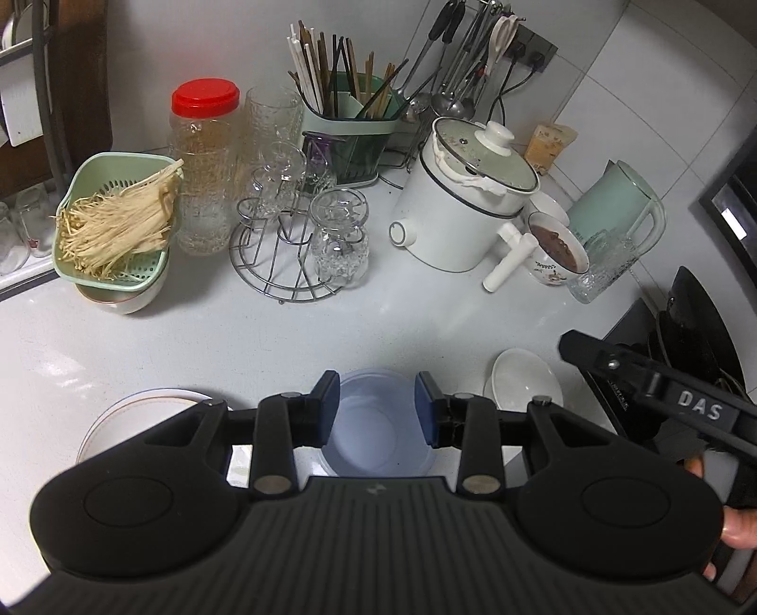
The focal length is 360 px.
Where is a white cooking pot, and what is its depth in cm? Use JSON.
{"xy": [466, 184], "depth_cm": 41.5}
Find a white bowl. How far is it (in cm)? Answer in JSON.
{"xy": [519, 376], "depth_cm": 44.8}
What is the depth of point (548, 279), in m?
0.59
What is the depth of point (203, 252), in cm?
40.8
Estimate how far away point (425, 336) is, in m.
0.46
